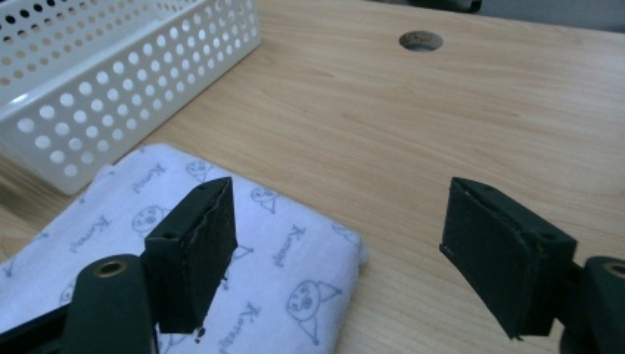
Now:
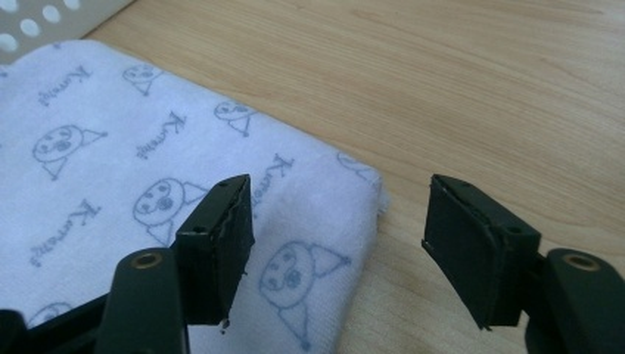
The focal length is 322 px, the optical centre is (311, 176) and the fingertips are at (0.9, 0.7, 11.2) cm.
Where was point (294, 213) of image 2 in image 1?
[307, 263]
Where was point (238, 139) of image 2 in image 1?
[268, 215]
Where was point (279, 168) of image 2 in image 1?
[296, 234]
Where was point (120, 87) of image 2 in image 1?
[185, 178]
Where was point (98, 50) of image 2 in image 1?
[168, 152]
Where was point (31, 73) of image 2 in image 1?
[128, 170]
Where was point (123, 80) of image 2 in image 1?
[186, 173]
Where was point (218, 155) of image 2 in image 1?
[255, 226]
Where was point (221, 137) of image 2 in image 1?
[257, 214]
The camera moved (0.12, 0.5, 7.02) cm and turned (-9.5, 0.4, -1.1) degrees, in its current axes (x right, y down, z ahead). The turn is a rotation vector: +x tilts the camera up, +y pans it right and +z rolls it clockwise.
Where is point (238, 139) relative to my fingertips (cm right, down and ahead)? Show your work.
Match in image 1: (268, 215)
Lens distortion: small
Corrected for the turn = (268, 215) rotated by (9.5, -0.4, 1.1) degrees = (266, 161)
Disparity in x = 266 - 238 = 28 px
Pixels from centre = 266 - 311 = -45 px
Depth = (focal length * move right - pixels from centre * move ahead) / disparity = (322 * 0.12 - (-45) * 7.02) / 28 = (38.64 - (-315.9)) / 28 = 354.54 / 28 = 12.7 cm
Right of the camera = (x - centre x) * depth / focal length = (238 - 311) * 12.7 / 322 = -2.9 cm
Down from the camera = (y - centre y) * depth / focal length = (139 - 176) * 12.7 / 322 = -1.5 cm
Offset = (right, down, depth) - fingertips = (-2.9, -1.5, 12.7) - (0.9, 0.7, 11.2) = (-3.8, -2.2, 1.5) cm
Would closing now pinch that exact spot? no
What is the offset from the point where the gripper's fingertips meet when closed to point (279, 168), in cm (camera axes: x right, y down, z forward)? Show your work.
Match in image 1: (296, 234)
Lens distortion: small
Corrected for the turn = (296, 234) rotated by (9.5, -0.4, 1.1) degrees = (293, 180)
Disparity in x = 293 - 279 = 14 px
Pixels from centre = 293 - 311 = -18 px
Depth = (focal length * move right - pixels from centre * move ahead) / disparity = (322 * 0.12 - (-18) * 7.02) / 14 = (38.64 - (-126.36)) / 14 = 165 / 14 = 11.8 cm
Right of the camera = (x - centre x) * depth / focal length = (279 - 311) * 11.8 / 322 = -1.2 cm
Down from the camera = (y - centre y) * depth / focal length = (168 - 176) * 11.8 / 322 = -0.3 cm
Offset = (right, down, depth) - fingertips = (-1.2, -0.3, 11.8) - (0.9, 0.7, 11.2) = (-2.1, -1.0, 0.6) cm
Would closing now pinch that exact spot? maybe
